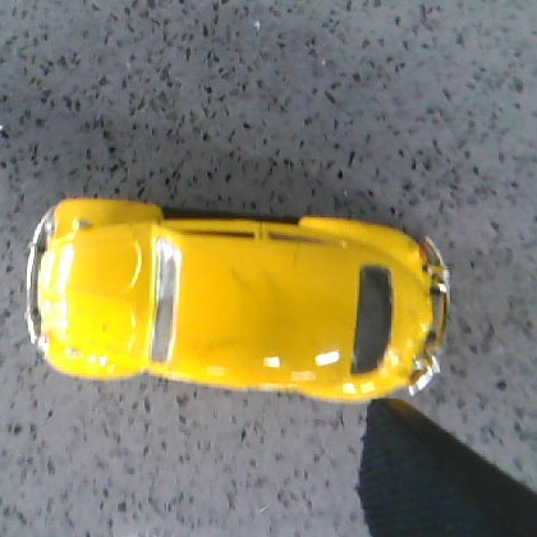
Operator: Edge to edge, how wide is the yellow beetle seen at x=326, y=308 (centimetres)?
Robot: 4.0cm
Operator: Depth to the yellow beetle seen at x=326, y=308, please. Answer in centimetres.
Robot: 14.6cm
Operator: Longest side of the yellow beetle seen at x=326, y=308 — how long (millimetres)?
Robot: 120mm
